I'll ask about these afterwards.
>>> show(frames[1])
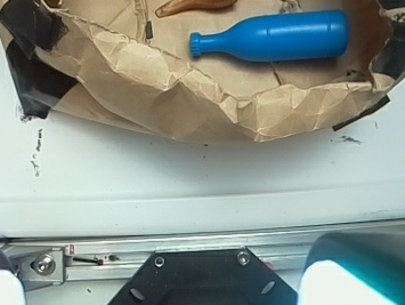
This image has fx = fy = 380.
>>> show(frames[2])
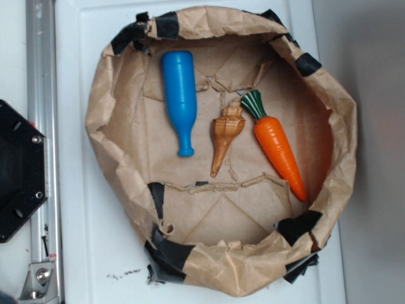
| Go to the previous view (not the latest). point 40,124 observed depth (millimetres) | 271 |
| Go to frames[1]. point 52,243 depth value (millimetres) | 274 |
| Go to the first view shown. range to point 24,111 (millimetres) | 268 |
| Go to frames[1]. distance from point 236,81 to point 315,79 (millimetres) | 58 |
